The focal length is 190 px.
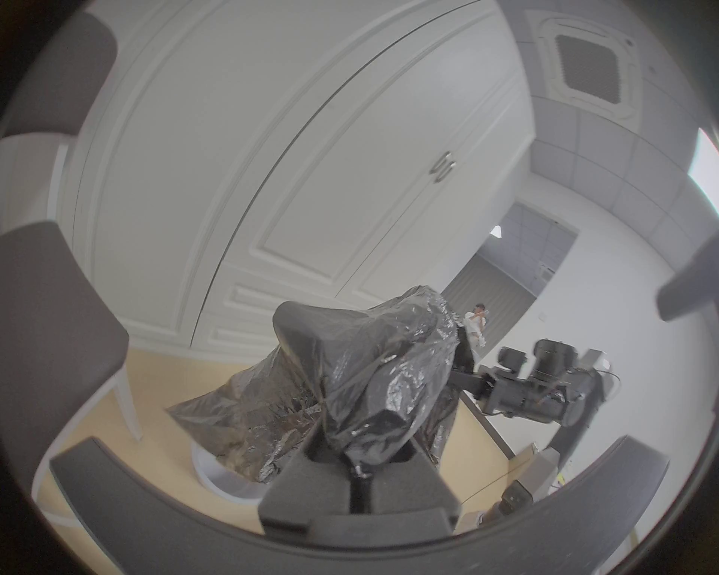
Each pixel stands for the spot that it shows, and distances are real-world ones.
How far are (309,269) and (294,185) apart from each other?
0.250 meters

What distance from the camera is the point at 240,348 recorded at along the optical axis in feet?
2.074

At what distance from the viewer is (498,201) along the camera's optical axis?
183.7 cm

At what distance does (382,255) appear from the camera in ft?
2.289

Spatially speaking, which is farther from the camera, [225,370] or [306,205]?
[225,370]

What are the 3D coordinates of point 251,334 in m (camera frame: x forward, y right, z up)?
(0.615, -0.374, -0.160)

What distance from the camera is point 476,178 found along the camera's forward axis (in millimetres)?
666

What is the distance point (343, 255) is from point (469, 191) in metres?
0.601

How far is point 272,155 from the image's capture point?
33.7 cm

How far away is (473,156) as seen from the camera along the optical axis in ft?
1.910

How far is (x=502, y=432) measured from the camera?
142.0cm

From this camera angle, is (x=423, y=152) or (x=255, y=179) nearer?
(x=255, y=179)

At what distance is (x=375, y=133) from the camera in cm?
40.4

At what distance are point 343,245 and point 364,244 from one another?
0.252 feet

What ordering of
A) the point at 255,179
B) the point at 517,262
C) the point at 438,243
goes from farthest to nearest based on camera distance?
1. the point at 517,262
2. the point at 438,243
3. the point at 255,179

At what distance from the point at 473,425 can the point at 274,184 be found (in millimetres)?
2348

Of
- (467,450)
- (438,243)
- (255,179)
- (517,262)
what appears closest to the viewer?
(255,179)

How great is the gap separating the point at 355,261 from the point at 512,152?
941mm

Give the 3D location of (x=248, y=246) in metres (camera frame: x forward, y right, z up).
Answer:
(0.436, -0.273, 0.103)

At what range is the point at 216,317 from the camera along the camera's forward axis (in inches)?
19.81

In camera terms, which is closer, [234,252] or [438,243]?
[234,252]

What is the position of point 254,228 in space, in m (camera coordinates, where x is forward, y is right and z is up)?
(0.417, -0.247, 0.143)

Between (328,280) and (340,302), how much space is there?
13.0 cm
